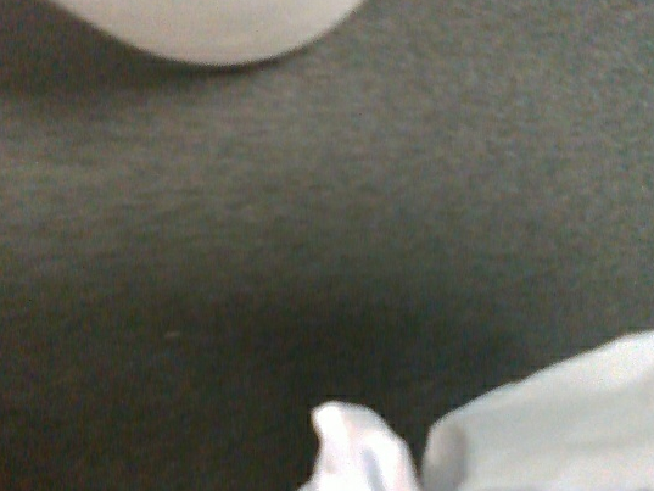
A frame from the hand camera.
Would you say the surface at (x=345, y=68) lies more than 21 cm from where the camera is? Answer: No.
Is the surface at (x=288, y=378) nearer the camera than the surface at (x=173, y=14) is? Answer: No.
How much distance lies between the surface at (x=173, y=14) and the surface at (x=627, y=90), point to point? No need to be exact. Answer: That's roughly 7 cm.
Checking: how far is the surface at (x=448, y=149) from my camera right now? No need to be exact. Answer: It's about 11 cm away.
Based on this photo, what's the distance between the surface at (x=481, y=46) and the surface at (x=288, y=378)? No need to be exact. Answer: Estimated: 6 cm.
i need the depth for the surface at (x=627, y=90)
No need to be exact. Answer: 11 cm from the camera.
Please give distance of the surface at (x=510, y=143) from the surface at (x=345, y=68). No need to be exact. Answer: roughly 3 cm
